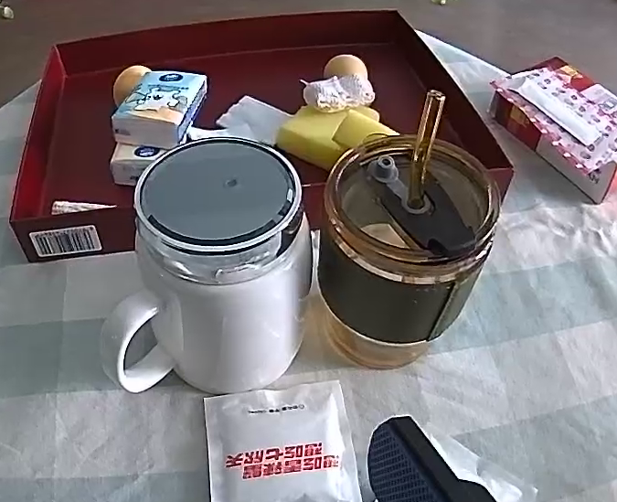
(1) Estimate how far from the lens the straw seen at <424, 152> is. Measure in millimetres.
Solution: Roughly 249 millimetres.
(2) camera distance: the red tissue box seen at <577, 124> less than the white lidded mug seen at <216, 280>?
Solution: no
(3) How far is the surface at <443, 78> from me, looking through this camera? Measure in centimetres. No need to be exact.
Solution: Somewhere near 48 centimetres.
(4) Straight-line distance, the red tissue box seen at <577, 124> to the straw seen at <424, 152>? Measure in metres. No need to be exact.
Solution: Estimated: 0.26 metres.
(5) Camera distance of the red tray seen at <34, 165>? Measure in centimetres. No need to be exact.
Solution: Around 39 centimetres.
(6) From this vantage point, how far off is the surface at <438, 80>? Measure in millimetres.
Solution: It's roughly 496 millimetres from the lens.
